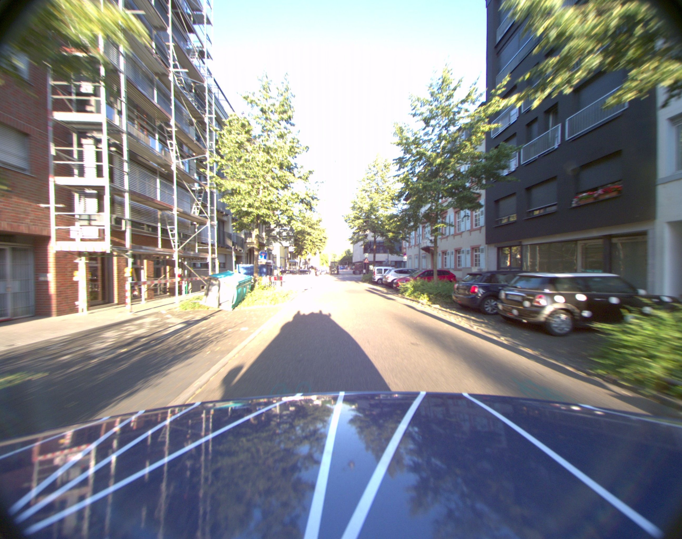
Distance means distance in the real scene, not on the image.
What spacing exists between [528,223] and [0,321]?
73.4 ft

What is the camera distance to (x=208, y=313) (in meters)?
9.13

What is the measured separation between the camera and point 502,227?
49.3 feet

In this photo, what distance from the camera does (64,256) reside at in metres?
8.14

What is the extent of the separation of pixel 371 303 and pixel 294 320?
4489 mm

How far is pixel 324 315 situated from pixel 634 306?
26.0 ft

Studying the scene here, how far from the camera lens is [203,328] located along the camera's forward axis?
272 inches

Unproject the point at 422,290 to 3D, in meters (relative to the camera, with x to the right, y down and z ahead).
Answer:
(4.03, 0.91, 12.09)

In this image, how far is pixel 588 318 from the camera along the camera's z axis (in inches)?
207

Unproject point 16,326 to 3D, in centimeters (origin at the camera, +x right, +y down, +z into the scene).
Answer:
(-975, 162, 717)

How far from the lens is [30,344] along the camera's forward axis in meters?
5.55

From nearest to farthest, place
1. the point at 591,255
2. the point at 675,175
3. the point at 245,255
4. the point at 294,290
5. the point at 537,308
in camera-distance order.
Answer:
the point at 537,308 < the point at 675,175 < the point at 591,255 < the point at 294,290 < the point at 245,255

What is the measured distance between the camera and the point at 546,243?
1222 centimetres

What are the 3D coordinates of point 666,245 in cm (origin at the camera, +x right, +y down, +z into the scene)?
(1070, -88, 790)

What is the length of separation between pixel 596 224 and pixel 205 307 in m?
16.4

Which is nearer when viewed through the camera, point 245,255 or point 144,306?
point 144,306

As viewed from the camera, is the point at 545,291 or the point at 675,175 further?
the point at 675,175

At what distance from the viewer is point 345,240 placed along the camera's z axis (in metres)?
26.3

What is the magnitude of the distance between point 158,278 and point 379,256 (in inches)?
1569

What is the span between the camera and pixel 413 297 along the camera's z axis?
12.3 m

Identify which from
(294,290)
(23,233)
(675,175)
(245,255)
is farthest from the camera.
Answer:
(245,255)

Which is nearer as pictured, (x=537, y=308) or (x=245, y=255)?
(x=537, y=308)

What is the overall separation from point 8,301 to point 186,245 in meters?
8.02
